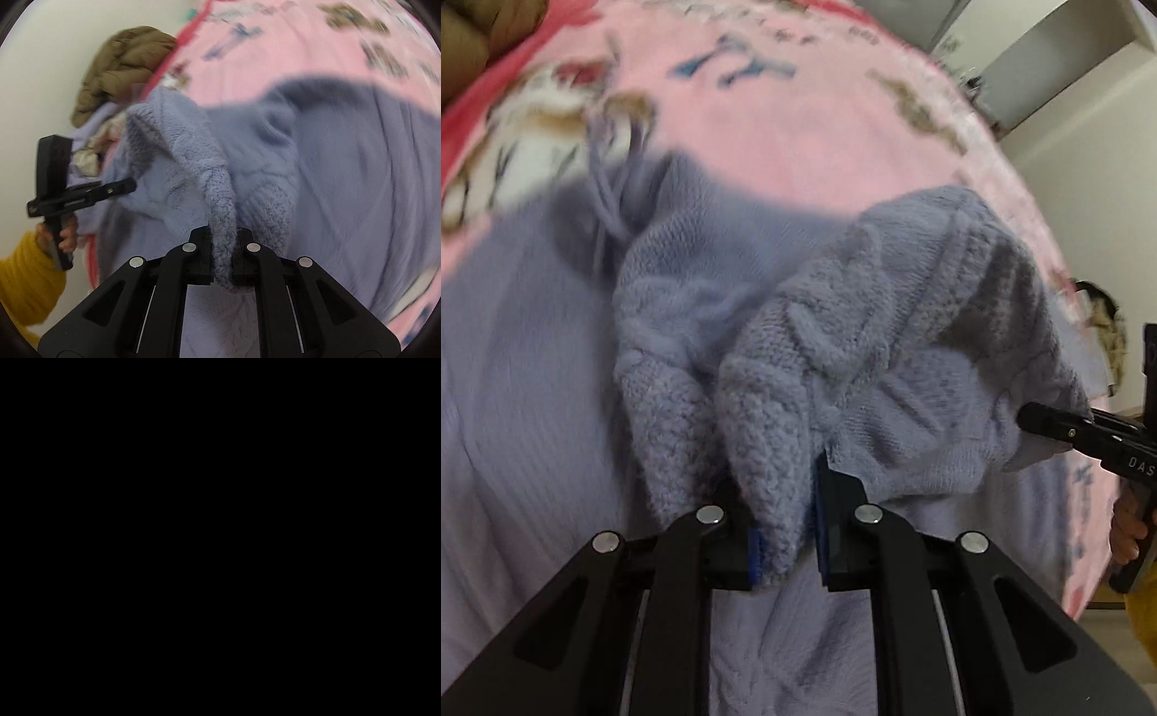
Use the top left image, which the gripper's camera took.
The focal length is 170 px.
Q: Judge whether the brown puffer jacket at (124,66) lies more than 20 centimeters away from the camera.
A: yes
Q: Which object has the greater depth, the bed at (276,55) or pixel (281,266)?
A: The bed at (276,55), by depth.
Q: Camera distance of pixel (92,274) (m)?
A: Somewhere near 0.340 meters.
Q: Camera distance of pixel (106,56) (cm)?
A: About 43.1 centimeters from the camera.
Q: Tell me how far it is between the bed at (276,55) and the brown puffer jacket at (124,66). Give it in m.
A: Somewhere around 0.479 meters.
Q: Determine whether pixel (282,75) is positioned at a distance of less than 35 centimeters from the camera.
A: yes
